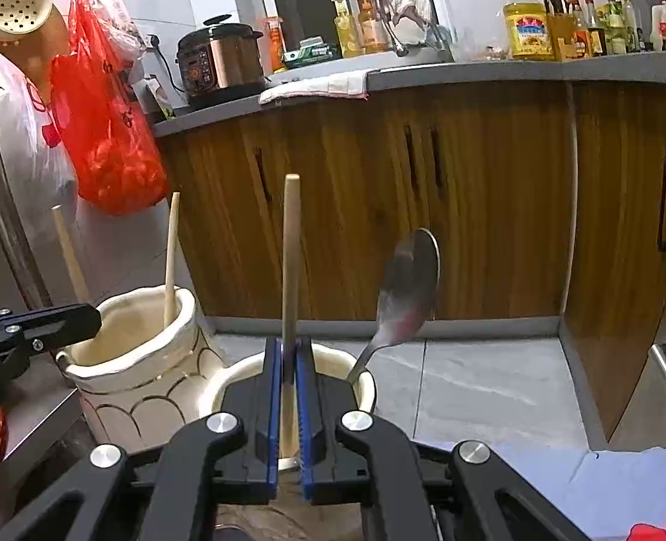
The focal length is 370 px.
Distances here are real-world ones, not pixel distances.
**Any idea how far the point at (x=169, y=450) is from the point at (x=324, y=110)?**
923 mm

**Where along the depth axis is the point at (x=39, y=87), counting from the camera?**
568 mm

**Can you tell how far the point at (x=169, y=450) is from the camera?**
65 mm

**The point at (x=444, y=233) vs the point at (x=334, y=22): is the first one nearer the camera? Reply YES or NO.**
YES

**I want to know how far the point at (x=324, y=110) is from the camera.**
877 mm

